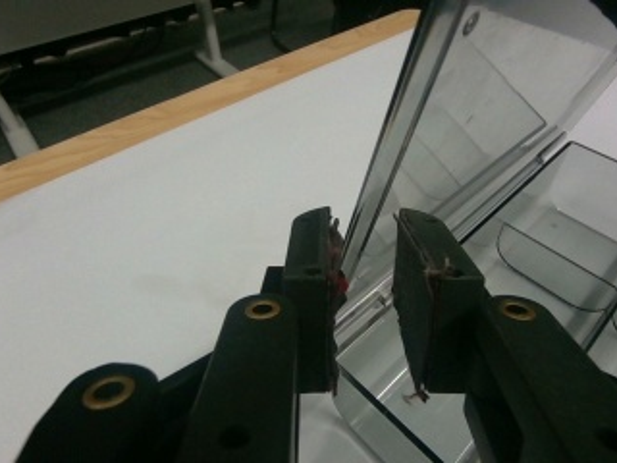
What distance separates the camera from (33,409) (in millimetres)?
180

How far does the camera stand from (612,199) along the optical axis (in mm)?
216

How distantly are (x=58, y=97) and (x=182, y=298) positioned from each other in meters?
1.763

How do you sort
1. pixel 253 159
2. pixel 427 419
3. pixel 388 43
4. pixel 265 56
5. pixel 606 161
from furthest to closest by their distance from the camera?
1. pixel 265 56
2. pixel 388 43
3. pixel 253 159
4. pixel 606 161
5. pixel 427 419

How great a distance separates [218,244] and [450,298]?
0.181 m

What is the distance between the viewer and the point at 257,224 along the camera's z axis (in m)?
0.248

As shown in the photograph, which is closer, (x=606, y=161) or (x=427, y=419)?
(x=427, y=419)

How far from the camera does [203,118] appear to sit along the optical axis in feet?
1.084

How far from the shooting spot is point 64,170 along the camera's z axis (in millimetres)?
318

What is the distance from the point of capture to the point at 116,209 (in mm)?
262

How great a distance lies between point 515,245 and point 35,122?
173.8 centimetres

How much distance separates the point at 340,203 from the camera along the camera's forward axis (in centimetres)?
25.9

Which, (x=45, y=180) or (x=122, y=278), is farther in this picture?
(x=45, y=180)

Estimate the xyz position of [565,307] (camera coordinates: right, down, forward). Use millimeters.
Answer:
(127, 38, 200)

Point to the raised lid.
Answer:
[484, 107]

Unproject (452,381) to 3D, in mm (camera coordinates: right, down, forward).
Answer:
(28, 29, 80)

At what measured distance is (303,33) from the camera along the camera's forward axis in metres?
1.810

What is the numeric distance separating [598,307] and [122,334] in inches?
9.08
